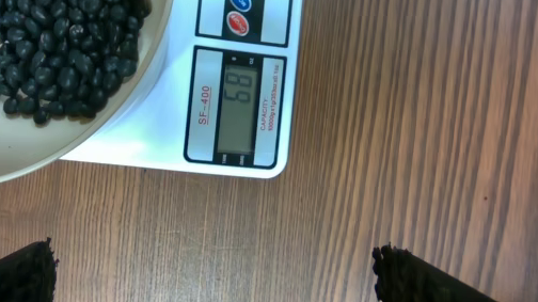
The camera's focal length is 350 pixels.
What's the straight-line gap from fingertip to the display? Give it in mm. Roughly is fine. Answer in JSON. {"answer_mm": 117}
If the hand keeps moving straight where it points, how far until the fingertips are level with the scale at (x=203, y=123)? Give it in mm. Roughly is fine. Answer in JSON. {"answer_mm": 115}
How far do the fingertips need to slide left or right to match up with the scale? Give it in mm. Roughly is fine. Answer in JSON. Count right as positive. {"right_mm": -12}
